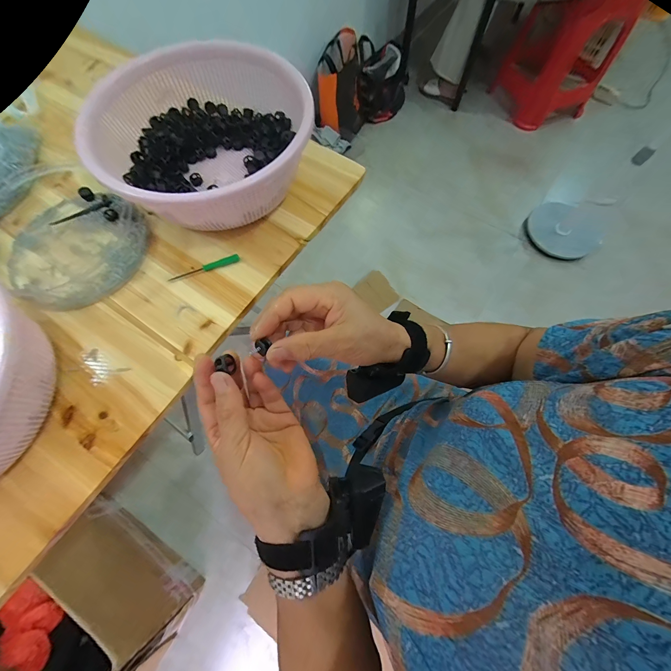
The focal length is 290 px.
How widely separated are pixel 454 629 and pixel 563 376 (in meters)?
0.197

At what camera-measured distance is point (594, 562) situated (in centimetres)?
13.5

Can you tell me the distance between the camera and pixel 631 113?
45.30 inches

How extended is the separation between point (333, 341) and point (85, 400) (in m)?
0.320

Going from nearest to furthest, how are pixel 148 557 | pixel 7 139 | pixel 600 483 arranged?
pixel 600 483 < pixel 7 139 < pixel 148 557

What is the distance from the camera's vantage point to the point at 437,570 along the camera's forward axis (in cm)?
18.4

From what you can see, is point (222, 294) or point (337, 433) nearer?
point (222, 294)

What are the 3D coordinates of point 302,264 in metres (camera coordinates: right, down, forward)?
(-0.161, -0.344, 1.431)

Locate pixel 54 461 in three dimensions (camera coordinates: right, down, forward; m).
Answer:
(-0.311, 0.140, 0.325)

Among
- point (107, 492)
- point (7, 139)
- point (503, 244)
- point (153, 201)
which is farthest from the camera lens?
point (503, 244)

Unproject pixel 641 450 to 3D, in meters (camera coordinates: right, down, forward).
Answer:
(0.161, 0.061, 0.155)

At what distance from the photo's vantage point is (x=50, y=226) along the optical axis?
0.425 metres

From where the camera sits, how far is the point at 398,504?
24.5cm

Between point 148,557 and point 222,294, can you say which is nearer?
point 222,294

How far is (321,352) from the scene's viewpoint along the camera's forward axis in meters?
0.234

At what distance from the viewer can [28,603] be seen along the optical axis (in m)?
0.815

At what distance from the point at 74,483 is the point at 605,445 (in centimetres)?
46.9

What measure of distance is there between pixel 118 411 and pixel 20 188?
1.294ft

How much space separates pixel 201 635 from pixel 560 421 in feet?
4.093

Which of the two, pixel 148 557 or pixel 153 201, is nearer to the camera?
pixel 153 201

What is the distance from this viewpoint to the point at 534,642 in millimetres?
132

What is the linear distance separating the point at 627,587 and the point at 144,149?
2.056 ft

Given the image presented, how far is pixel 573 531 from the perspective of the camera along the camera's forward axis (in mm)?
148
